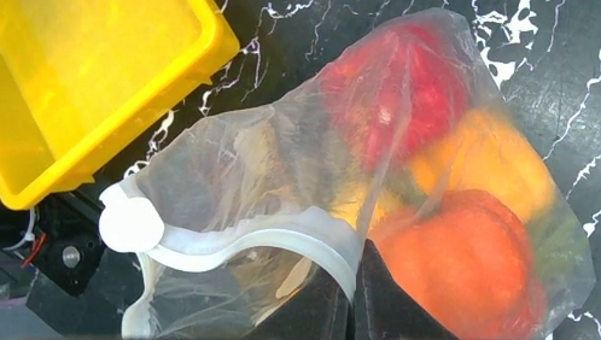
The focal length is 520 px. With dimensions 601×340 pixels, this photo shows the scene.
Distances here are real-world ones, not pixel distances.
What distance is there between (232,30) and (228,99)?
2.24 inches

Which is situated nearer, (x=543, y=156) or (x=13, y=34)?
(x=543, y=156)

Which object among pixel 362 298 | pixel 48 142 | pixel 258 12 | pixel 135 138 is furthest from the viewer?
pixel 48 142

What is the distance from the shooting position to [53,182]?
0.447m

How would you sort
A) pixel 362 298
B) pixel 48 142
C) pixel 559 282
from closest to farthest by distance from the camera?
pixel 362 298 < pixel 559 282 < pixel 48 142

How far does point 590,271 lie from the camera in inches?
12.94

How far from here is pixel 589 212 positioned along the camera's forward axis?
0.330m

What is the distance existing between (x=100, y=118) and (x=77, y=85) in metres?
0.042

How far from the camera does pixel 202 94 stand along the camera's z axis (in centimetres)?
45.8

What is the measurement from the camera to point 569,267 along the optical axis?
1.076 ft

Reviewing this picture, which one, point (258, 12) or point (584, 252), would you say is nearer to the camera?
point (584, 252)

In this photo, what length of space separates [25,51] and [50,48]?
3.1 cm

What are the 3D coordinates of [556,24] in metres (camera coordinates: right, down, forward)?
(0.175, -0.099, 0.340)

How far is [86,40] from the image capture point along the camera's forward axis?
19.95 inches

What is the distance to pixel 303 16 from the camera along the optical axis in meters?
0.419

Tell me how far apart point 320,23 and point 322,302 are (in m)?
0.345

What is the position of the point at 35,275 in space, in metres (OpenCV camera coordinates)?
(-0.256, 0.103, 0.536)

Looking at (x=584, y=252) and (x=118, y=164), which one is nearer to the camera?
(x=584, y=252)

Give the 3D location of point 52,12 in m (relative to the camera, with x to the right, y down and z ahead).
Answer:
(-0.232, -0.149, 0.524)

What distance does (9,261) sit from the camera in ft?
1.804

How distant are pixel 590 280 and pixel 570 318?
1.18 inches

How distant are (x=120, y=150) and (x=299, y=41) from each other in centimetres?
19.0

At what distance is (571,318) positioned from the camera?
1.094 ft
